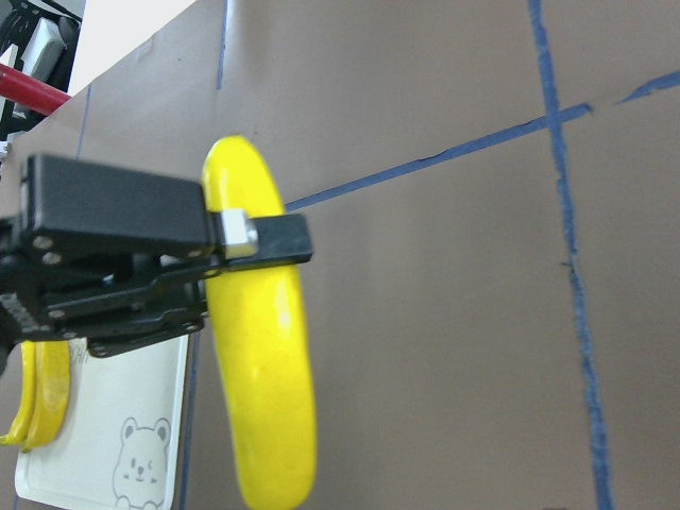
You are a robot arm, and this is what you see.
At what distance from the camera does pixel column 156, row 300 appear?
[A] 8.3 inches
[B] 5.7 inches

A

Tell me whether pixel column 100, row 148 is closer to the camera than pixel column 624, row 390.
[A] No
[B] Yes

A

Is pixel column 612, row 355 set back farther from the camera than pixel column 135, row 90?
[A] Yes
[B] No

B

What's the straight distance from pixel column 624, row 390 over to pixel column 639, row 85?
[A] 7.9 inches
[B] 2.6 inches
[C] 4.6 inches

A

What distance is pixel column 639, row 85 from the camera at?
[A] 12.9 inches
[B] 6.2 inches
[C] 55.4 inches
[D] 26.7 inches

A

